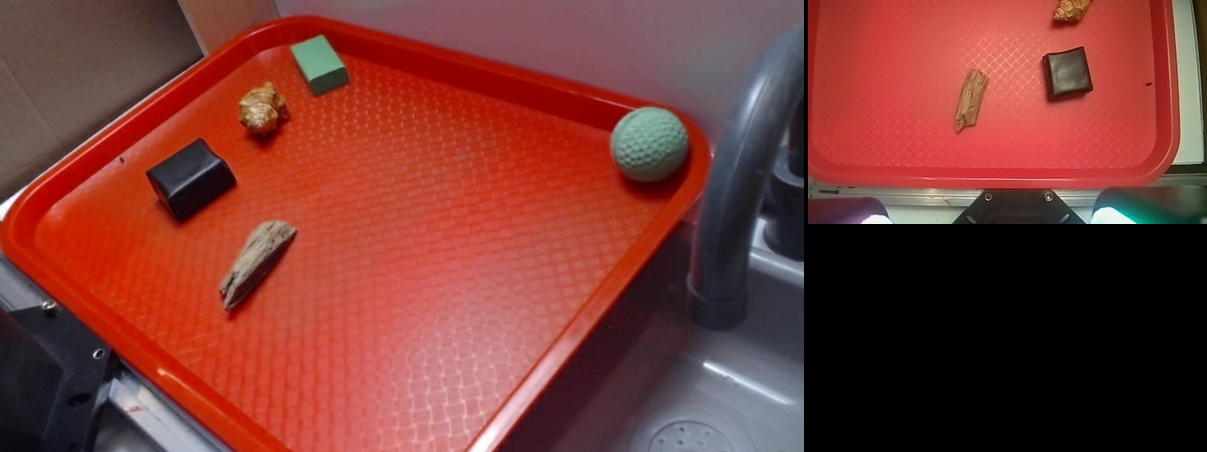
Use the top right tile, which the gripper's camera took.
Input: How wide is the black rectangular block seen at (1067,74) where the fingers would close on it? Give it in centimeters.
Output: roughly 4.2 cm
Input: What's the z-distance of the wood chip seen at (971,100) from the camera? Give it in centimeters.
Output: Its depth is about 25.8 cm.
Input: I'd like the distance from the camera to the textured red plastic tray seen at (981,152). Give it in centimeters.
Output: 26.8 cm.
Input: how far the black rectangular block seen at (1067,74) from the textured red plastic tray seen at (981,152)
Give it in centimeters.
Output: Close to 11.3 cm.
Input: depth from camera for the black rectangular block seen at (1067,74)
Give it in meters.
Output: Roughly 0.251 m.
